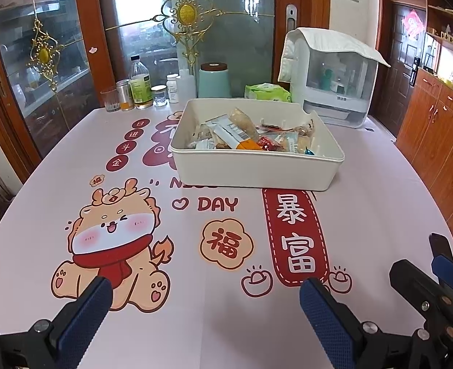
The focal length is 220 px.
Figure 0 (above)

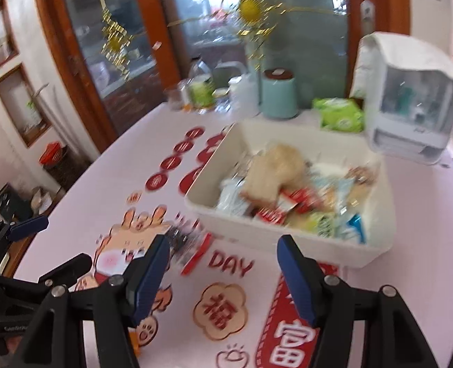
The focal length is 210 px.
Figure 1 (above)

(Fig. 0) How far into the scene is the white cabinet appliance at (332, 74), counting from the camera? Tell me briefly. It's 54 centimeters away.
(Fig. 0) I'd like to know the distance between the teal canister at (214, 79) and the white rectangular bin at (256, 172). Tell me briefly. 40 centimeters
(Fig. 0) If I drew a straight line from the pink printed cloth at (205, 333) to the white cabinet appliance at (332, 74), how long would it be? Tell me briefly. Estimated: 68 centimeters.
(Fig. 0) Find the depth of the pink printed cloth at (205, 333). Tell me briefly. Maybe 22 centimeters.
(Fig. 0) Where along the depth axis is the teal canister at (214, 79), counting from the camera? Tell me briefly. About 63 centimeters from the camera.
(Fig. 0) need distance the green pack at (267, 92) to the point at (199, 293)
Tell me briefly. It comes to 59 centimeters.
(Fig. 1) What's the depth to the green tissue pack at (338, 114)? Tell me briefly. Depth: 46 centimeters.
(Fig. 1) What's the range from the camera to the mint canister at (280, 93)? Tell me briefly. It's 51 centimeters away.
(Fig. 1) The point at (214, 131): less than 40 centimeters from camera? no
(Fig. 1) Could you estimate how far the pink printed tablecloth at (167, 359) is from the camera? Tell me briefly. About 21 centimeters from the camera.
